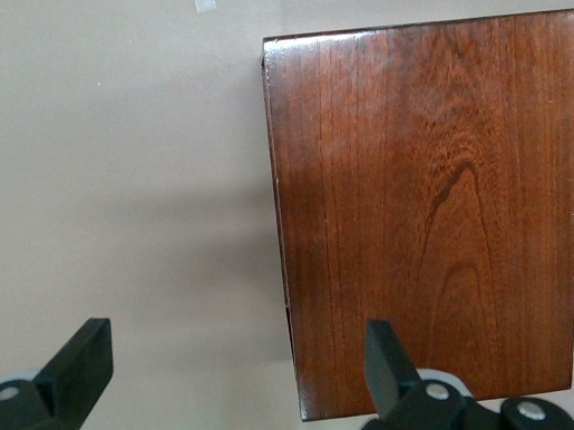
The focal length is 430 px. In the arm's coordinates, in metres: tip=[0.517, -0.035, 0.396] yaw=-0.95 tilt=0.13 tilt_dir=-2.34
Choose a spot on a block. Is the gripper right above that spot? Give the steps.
Block: pixel (425, 139)
Going straight down, the gripper lands at: (251, 154)
Offset right in the image ≈ 0.144 m
Offset up in the image ≈ 0.045 m
Image right, in the arm's axes = (cos(yaw), sin(yaw)) = (cos(-0.95), sin(-0.95)) = (0.582, -0.813)
Image up, in the arm's axes = (-sin(yaw), cos(yaw)) = (0.813, 0.582)
Move = offset right · image right + offset up · image up = 0.144 · (0.582, -0.813) + 0.045 · (0.813, 0.582) = (0.120, -0.091) m
Target = tip + move = (0.517, -0.035) + (0.120, -0.091) = (0.637, -0.126) m
Distance to move = √(0.120² + (-0.091)²) = 0.151 m
Lined up (within 0.02 m)? 0.151 ≥ 0.02, so no
